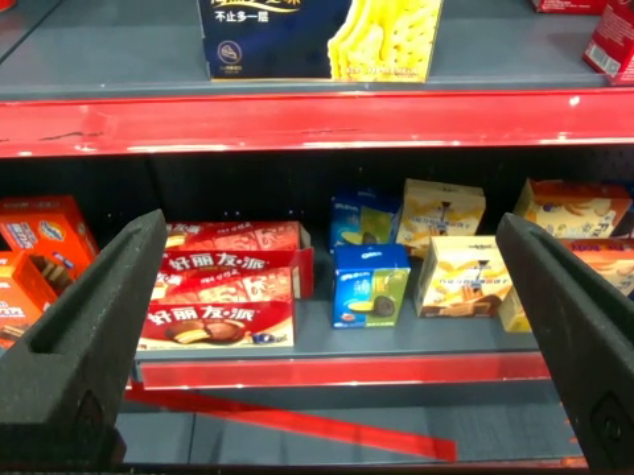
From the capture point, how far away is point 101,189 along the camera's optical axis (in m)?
0.72

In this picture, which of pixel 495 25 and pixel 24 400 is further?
pixel 495 25

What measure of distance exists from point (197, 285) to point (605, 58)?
0.48 metres

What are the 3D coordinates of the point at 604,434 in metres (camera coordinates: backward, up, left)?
(-0.082, -0.037, -0.054)

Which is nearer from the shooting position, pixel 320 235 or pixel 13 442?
pixel 13 442

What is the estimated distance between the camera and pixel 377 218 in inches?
26.56

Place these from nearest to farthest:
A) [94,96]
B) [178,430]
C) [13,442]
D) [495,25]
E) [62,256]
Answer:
[13,442], [94,96], [495,25], [62,256], [178,430]

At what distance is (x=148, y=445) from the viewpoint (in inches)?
35.09

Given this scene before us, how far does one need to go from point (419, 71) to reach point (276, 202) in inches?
18.29

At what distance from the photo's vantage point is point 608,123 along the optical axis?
1.139 feet

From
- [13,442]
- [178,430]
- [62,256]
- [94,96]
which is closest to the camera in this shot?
[13,442]

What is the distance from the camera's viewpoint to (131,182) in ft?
2.36

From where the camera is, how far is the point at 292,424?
2.999 ft

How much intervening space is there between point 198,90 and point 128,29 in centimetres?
14.0

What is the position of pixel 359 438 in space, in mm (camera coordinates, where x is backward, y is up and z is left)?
(-901, -421, -90)

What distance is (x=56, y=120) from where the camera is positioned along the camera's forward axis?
31.3 cm

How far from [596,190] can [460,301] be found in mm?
239

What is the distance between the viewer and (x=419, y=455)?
882 millimetres

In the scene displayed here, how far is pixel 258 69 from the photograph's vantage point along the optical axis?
1.046 ft

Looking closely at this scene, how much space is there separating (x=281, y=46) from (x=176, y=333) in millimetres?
419

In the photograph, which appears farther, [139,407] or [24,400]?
[139,407]

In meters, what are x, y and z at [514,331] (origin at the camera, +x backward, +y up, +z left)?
(-0.663, -0.144, -0.300)

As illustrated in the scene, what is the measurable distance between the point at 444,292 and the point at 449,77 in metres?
0.37
